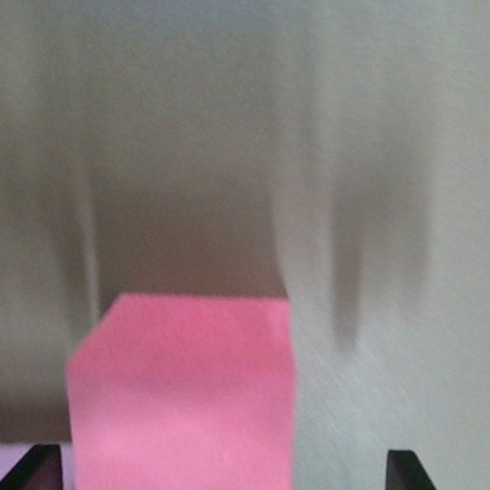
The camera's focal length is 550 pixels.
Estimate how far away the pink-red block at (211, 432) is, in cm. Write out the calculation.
True size: about 5.3 cm
Endpoints: (71, 429), (291, 435)
Size in the image = sqrt((291 - 71)^2 + (435 - 429)^2) = 220 px
Distance = focal length * true size / size in the image = 550 * 5.3 / 220 = 13.2 cm
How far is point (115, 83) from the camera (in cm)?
17.4
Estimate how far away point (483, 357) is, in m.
0.196
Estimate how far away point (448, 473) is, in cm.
20.9
